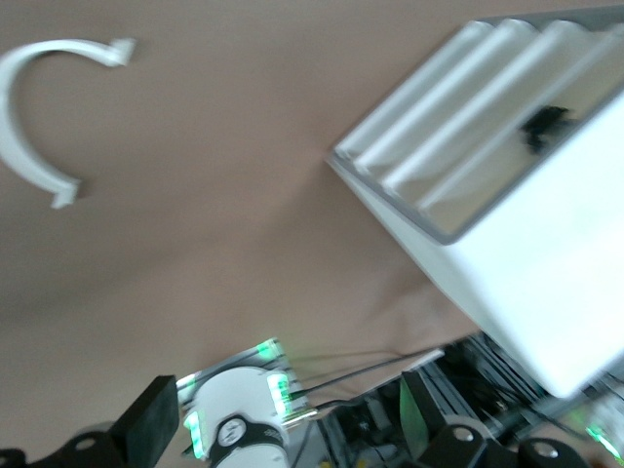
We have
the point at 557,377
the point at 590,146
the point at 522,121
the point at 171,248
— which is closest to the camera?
the point at 590,146

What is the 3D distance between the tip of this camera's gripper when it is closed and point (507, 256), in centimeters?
22.6

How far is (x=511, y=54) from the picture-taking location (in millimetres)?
447

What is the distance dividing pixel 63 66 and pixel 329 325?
0.534m

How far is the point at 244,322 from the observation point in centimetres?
62.1

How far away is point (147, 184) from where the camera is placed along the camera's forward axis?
0.472 meters

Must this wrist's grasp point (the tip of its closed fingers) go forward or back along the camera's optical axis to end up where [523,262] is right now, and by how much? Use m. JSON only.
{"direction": "forward", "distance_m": 0.153}

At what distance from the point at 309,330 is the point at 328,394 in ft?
0.621

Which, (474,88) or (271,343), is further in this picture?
(271,343)

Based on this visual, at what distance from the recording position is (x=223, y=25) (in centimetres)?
42.3

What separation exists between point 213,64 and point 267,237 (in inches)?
9.54

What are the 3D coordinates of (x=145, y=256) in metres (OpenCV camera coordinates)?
(-0.231, 0.025, 0.514)

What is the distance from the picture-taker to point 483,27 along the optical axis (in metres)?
0.485

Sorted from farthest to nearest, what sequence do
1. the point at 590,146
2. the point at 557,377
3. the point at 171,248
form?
the point at 171,248 → the point at 557,377 → the point at 590,146

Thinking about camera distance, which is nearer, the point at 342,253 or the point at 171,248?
the point at 171,248

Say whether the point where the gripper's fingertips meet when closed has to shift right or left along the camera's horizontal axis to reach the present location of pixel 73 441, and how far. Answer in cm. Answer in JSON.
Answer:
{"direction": "left", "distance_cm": 5.7}

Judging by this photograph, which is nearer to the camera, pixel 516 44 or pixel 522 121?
pixel 522 121

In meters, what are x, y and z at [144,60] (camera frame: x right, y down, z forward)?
(-0.188, -0.195, 0.413)

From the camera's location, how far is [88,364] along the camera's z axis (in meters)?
0.557

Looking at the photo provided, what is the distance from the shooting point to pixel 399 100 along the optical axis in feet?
1.680

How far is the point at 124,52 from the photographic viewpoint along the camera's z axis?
0.402 m

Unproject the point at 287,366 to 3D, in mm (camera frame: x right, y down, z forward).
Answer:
(-52, 237, 701)

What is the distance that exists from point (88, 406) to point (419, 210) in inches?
23.17

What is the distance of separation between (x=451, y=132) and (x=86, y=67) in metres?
0.394

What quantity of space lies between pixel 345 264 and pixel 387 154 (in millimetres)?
228

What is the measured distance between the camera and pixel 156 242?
0.510m

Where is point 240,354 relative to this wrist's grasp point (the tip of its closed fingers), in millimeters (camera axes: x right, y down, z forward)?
(-118, 137, 484)
